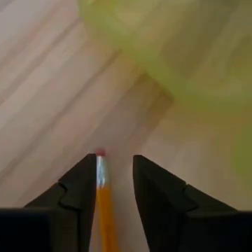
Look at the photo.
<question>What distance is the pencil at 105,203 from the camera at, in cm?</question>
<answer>12.4 cm</answer>
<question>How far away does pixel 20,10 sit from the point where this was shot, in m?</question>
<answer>0.168 m</answer>
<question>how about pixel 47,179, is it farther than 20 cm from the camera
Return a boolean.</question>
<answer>false</answer>
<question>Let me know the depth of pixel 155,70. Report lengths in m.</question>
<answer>0.159 m</answer>
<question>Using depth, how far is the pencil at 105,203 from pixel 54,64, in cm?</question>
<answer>9.9 cm</answer>
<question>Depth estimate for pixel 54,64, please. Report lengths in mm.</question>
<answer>153 mm</answer>
